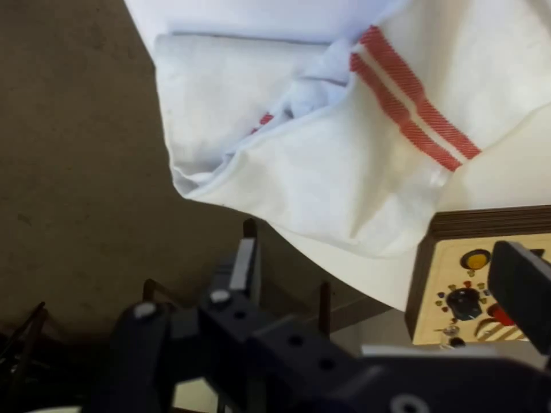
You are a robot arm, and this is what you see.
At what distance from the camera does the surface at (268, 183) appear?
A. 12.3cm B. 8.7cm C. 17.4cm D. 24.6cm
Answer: D
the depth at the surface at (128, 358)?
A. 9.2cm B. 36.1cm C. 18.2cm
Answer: A
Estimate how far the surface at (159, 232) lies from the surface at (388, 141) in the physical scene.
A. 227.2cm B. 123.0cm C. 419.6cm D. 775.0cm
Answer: B
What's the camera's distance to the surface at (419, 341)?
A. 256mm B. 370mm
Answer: B
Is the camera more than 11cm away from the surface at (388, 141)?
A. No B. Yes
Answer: B
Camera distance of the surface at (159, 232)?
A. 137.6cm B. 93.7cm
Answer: A
